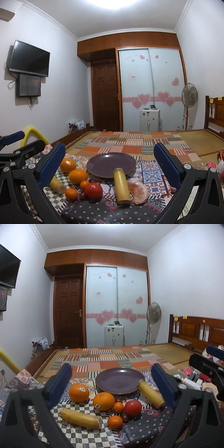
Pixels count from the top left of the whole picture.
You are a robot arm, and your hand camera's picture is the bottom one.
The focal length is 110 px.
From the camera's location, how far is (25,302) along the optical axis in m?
1.30

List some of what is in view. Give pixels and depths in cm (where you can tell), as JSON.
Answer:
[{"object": "purple plate", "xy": [120, 380], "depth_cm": 41.1}, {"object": "patchwork cover", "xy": [112, 360], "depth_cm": 109.1}, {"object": "wooden headboard", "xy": [206, 332]}, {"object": "red tomato", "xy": [132, 407], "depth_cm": 22.1}]

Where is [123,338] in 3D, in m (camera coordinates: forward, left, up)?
(2.019, -0.222, -0.057)

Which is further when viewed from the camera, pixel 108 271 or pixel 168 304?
pixel 108 271

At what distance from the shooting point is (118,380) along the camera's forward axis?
411 millimetres

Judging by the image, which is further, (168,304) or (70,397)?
(168,304)

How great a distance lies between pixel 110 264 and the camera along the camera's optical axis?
2042mm

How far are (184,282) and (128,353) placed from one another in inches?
56.36

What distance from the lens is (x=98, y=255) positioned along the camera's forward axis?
6.367 ft

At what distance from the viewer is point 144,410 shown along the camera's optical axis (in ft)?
0.80

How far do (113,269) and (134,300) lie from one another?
35.34 inches

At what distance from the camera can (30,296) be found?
1430 millimetres

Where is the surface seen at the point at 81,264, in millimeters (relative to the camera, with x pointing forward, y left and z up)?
(1946, 689, 1644)

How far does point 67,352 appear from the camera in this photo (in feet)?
4.25

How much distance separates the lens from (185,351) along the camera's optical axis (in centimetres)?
125.8

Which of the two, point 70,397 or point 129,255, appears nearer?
point 70,397

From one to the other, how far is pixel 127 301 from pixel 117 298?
0.759 ft

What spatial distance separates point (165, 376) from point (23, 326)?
1935 mm
